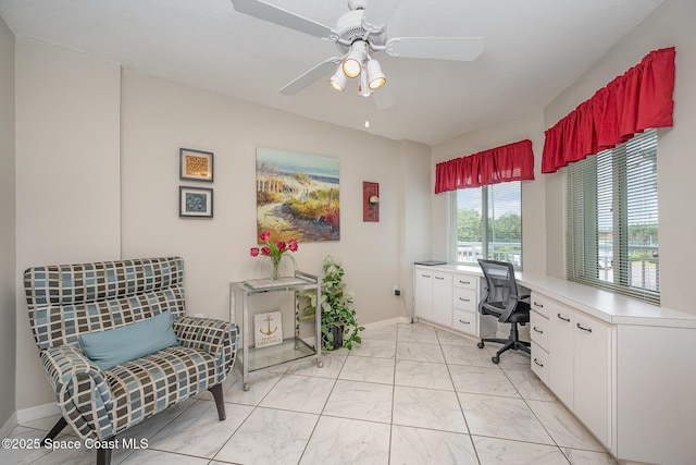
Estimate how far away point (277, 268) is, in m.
2.623
